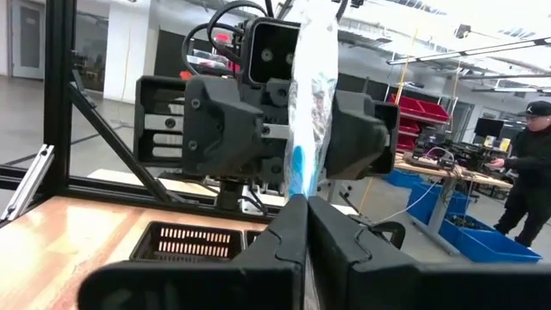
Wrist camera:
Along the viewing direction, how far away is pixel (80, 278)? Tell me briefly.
0.38 meters, roughly.
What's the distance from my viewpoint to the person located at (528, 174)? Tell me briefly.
It's roughly 2.59 meters from the lens.
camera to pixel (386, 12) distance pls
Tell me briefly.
I'd say 4.28 meters.
